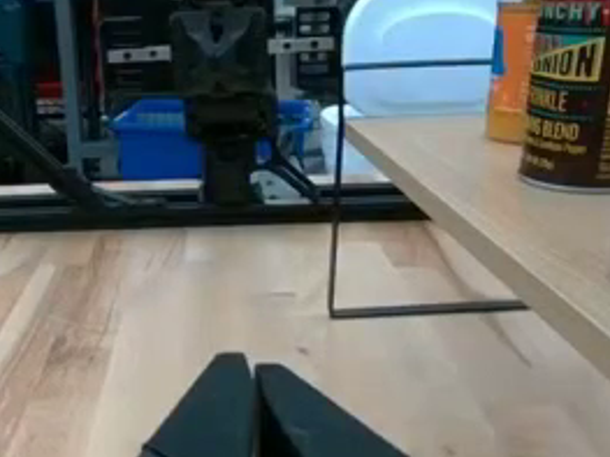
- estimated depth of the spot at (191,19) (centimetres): 56
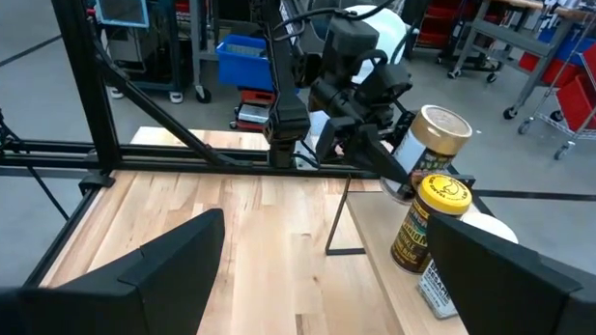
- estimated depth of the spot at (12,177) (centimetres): 155
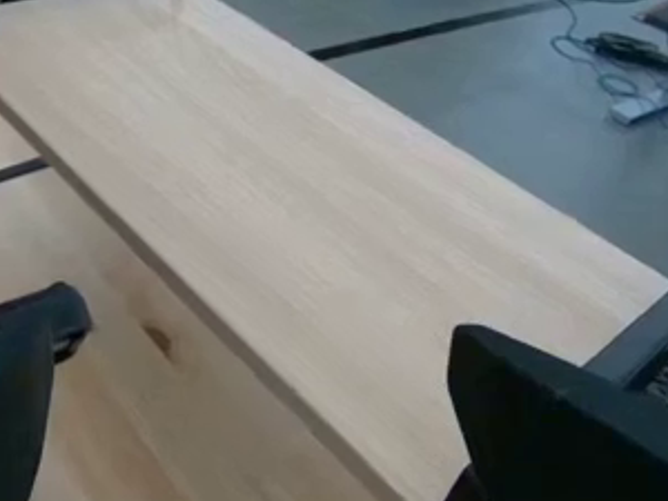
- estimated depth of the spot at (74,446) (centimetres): 38
